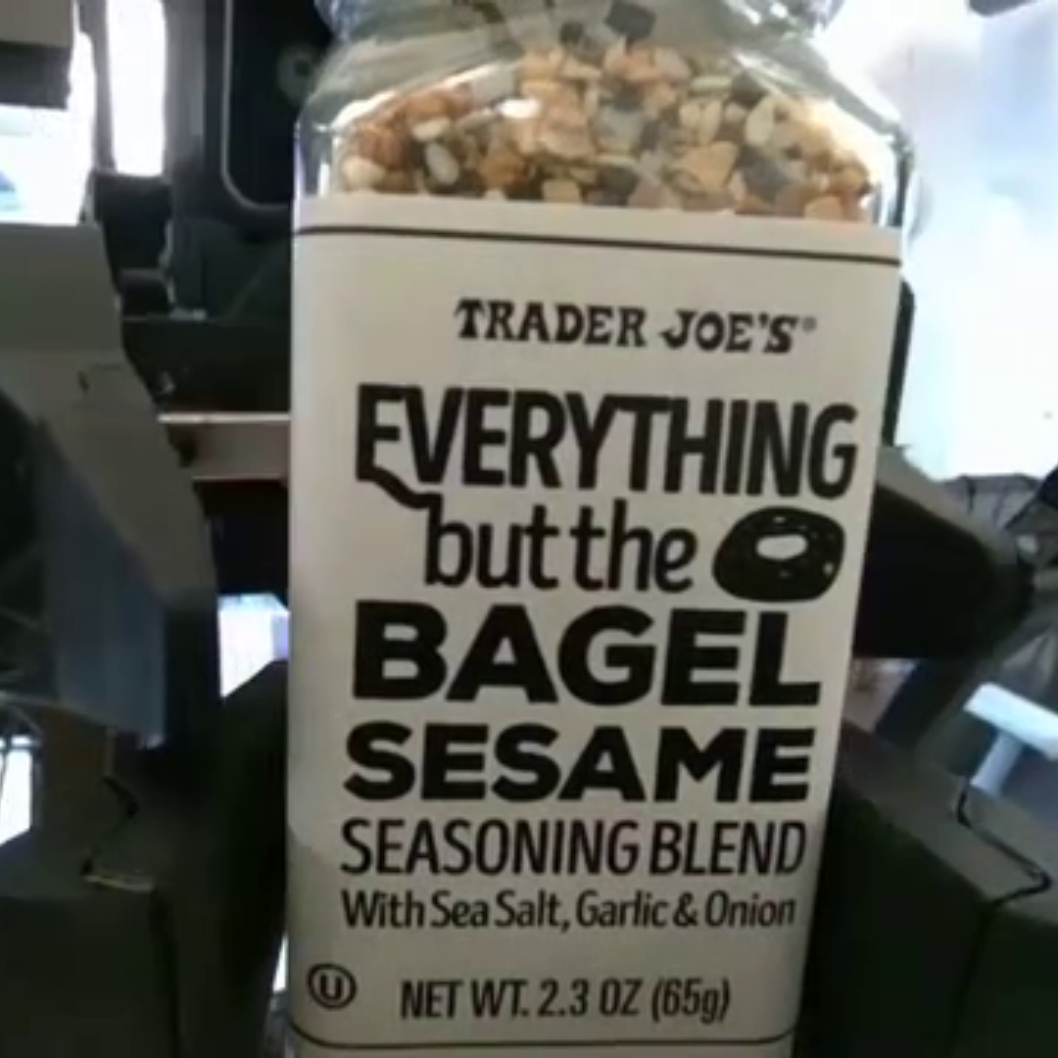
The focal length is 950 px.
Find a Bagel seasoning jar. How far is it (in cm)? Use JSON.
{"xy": [598, 204], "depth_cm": 6.3}
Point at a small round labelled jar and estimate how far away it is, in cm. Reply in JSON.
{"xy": [645, 104], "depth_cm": 6.3}
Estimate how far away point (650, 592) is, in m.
0.07
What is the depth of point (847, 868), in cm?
6.1
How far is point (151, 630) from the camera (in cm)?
7.1
